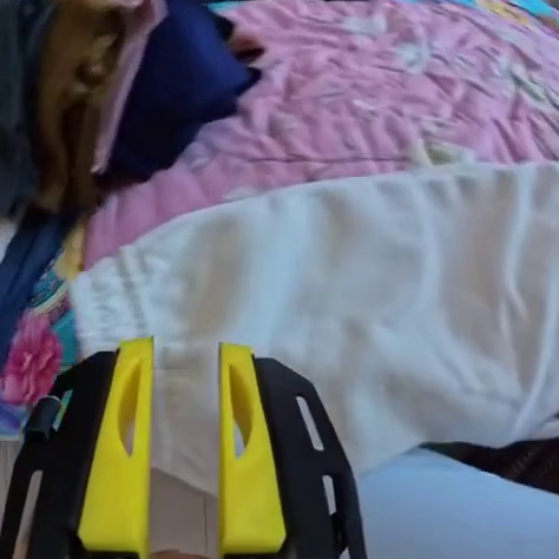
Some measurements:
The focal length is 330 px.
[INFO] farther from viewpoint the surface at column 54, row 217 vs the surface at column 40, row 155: The surface at column 54, row 217.
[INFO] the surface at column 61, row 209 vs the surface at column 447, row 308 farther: The surface at column 61, row 209.
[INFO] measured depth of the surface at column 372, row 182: 12.5 inches.
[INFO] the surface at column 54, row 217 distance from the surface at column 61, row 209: 0.9 inches.
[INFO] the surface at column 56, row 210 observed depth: 12.9 inches.
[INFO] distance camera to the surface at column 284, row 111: 18.1 inches.
